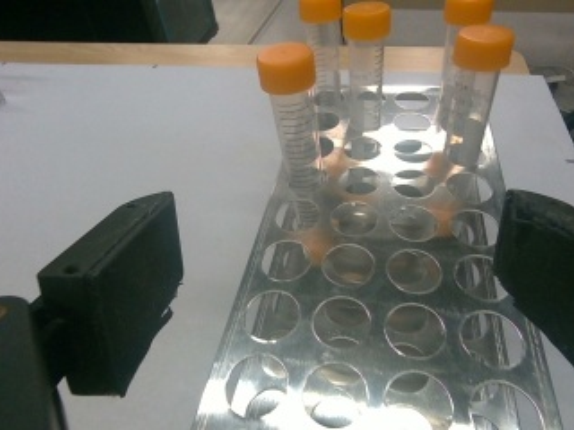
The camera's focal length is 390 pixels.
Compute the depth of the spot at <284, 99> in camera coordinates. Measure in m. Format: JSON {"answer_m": 0.147}
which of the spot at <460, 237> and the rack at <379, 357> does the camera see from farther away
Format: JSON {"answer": "spot at <460, 237>"}
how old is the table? I can't tell the table's age from a photo.
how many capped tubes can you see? Five tubes
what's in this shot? A shiny rack with round holes on a white surface, holding some clear tubes with orange caps toward the far end, with dark gripper fingers at the left and right edges.
